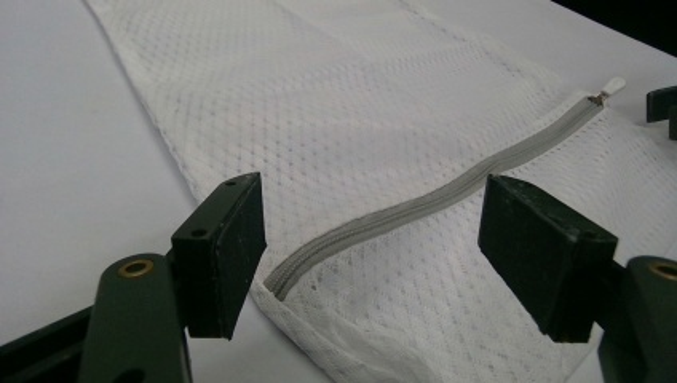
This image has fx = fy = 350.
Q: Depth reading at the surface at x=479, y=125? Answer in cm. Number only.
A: 23.8
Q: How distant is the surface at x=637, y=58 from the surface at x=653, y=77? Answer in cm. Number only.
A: 4.1
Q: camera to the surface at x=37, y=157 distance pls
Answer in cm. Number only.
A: 16.6
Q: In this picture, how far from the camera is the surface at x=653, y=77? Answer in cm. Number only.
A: 34.5
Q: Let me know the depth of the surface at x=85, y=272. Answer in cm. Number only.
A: 13.4
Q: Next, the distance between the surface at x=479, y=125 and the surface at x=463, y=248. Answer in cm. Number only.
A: 10.7
